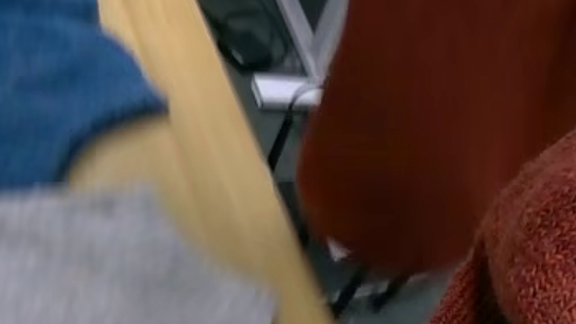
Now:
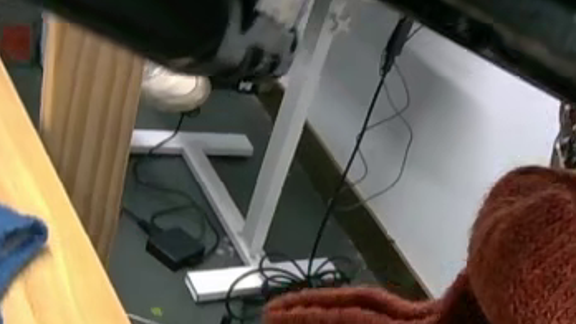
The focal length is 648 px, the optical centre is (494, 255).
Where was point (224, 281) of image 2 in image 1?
[288, 91]
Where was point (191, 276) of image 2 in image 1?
[257, 81]
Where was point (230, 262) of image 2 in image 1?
[296, 73]
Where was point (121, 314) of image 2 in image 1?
[203, 25]
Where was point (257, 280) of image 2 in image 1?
[320, 95]
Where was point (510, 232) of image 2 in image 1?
on the gripper
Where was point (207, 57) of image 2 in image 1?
out of view
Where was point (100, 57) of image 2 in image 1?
out of view
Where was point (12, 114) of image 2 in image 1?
out of view
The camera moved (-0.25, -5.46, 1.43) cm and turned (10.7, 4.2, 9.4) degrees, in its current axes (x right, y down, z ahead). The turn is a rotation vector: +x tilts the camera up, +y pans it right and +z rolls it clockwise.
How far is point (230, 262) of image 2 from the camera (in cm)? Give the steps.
In image 1: (296, 73)
Lens distortion: small
Without the rotation = (296, 73) rotated by (-10.7, -4.2, -9.4) degrees = (232, 233)
Shift in y = 233 - 262 = -29 px
Pixels from centre = 233 - 255 = -22 px
Depth = (focal length * move down - pixels from centre * move ahead) / shift = (648 * (-5.46) - (-22) * 1.43) / (-29) = (-3538.08 - (-31.46)) / (-29) = -3506.62 / (-29) = 120.9 cm
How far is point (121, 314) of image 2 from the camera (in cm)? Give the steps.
In image 1: (203, 25)
Lens distortion: small
Without the rotation = (203, 25) rotated by (-10.7, -4.2, -9.4) degrees = (133, 201)
Shift in y = 201 - 314 = -113 px
Pixels from centre = 201 - 255 = -54 px
Depth = (focal length * move down - pixels from centre * move ahead) / shift = (648 * (-5.46) - (-54) * 1.43) / (-113) = (-3538.08 - (-77.22)) / (-113) = -3460.86 / (-113) = 30.6 cm
